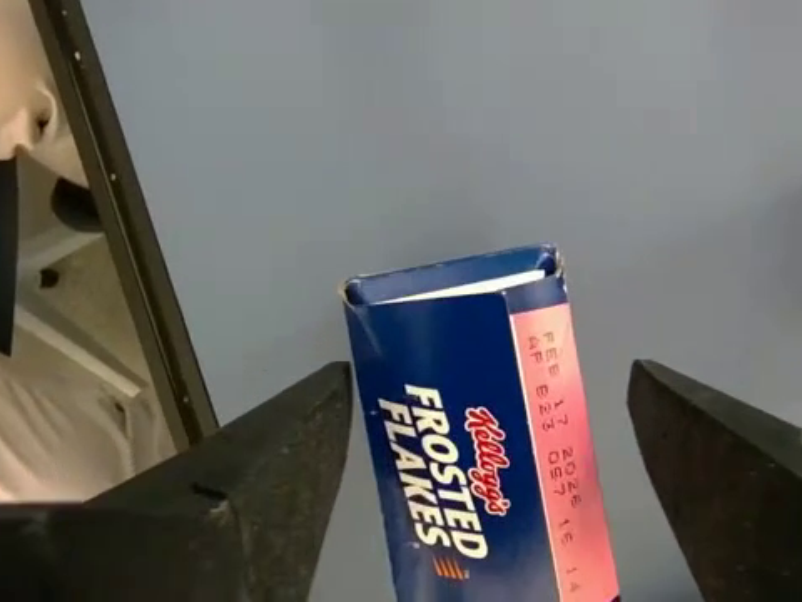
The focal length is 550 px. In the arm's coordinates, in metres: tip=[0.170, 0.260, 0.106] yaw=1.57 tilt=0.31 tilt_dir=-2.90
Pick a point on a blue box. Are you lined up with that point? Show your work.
Blue box: pixel (473, 425)
Spot straight below the gripper: (506, 389)
Error right in the picture ~ -0.006 m
Error up in the picture ~ -0.003 m
Picture right, in the arm's axes = (cos(yaw), sin(yaw)) = (cos(1.57), sin(1.57)) = (0.001, 1.000)
Picture up, in the arm's axes = (-sin(yaw), cos(yaw)) = (-1.000, 0.001)
Move = error right * picture right + error up * picture up = -0.006 * (0.001, 1.000) + (-0.003) * (-1.000, 0.001) = (0.003, -0.006) m
Target = tip + move = (0.170, 0.260) + (0.003, -0.006) = (0.173, 0.254) m
Distance to move = sqrt(0.003**2 + (-0.006)**2) = 0.007 m
Lined up (within 0.02 m)? 0.007 < 0.02, so yes
